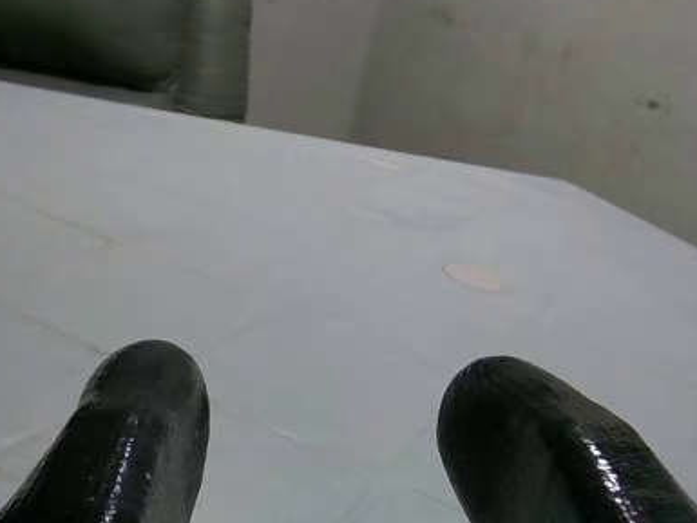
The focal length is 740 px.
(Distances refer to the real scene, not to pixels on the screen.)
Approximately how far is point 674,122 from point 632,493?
106.0 cm

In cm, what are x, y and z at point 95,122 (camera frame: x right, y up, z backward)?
(-25.1, 13.9, -71.2)

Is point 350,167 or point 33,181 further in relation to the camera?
point 350,167

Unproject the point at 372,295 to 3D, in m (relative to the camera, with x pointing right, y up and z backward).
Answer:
(0.014, -0.022, -0.465)

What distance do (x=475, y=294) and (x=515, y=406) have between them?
438mm

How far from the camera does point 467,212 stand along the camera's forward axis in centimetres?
74.6

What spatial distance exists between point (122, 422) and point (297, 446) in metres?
0.23

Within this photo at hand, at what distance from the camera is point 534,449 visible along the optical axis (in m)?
0.08

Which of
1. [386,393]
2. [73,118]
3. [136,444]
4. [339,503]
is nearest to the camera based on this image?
[136,444]

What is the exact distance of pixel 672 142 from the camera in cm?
102.6

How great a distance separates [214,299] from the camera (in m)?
0.40

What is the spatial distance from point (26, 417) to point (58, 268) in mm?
140

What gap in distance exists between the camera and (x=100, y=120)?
2.368 ft

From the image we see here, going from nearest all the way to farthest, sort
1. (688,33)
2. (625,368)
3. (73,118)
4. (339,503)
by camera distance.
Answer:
(339,503) → (625,368) → (73,118) → (688,33)

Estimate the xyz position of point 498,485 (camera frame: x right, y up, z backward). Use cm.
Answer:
(1.8, -2.7, -8.8)

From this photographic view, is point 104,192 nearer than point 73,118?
Yes

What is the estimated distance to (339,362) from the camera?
0.37 metres

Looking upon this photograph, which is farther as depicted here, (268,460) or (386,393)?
(386,393)

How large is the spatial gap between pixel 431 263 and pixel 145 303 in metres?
0.25

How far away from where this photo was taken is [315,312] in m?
0.42

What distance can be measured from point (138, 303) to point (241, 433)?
0.12 m

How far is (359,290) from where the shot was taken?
466 millimetres

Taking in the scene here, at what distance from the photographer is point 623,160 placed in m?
1.09
